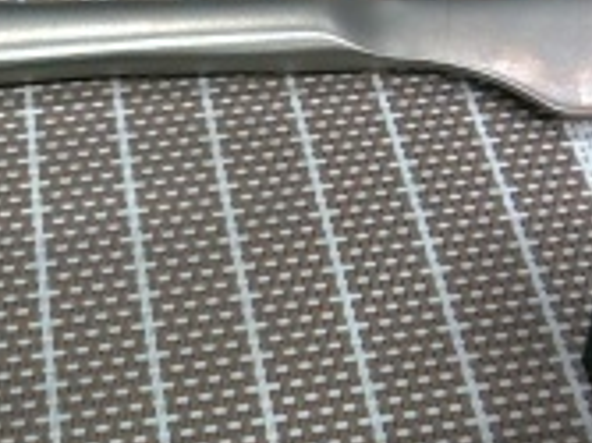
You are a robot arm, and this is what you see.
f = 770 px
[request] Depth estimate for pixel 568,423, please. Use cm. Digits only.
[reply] 10.1
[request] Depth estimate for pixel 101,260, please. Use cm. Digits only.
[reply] 9.8
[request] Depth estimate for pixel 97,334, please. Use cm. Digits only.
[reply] 9.4
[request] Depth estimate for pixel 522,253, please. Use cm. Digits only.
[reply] 11.0
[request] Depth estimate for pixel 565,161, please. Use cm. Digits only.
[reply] 11.7
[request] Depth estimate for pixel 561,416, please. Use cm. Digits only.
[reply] 10.1
